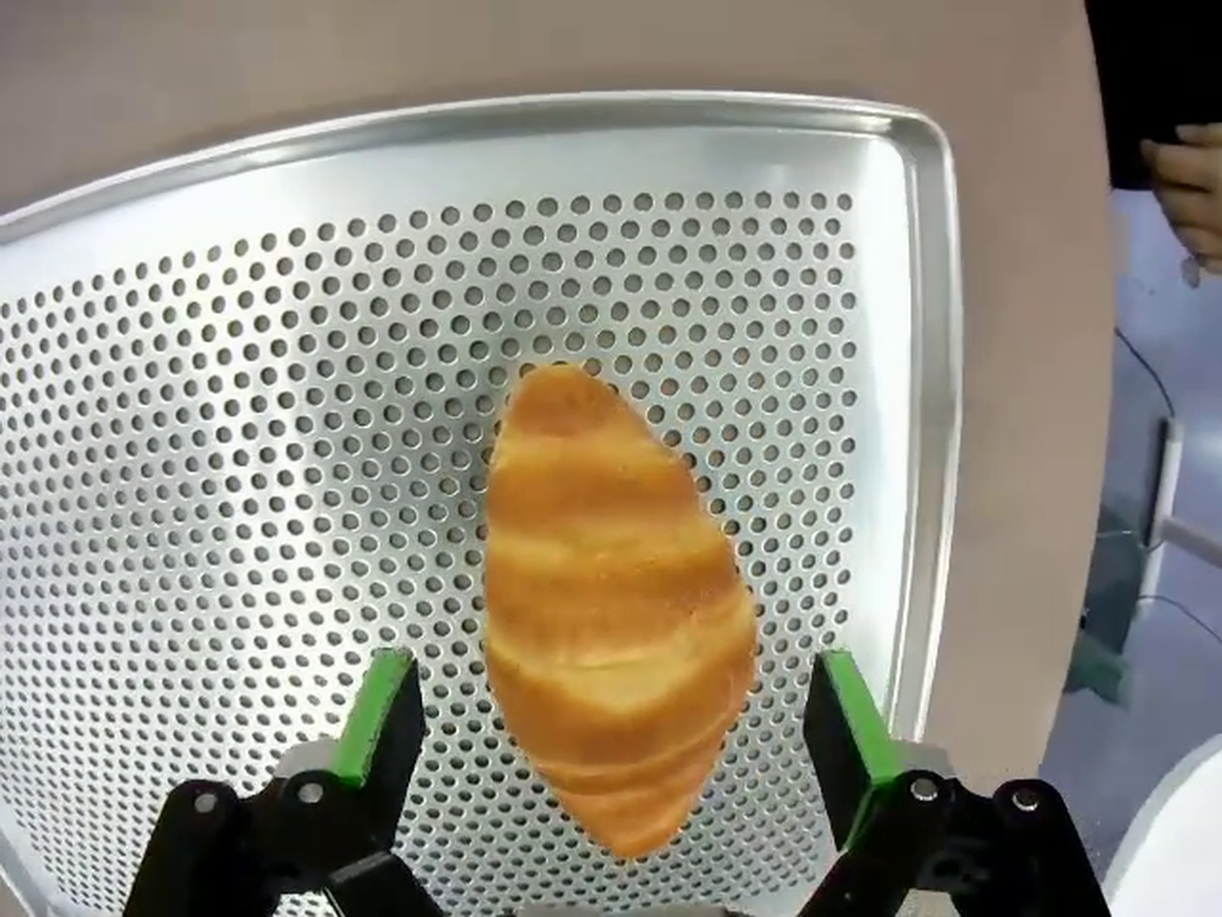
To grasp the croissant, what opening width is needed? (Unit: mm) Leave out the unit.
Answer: 65
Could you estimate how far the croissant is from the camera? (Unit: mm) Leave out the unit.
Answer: 147
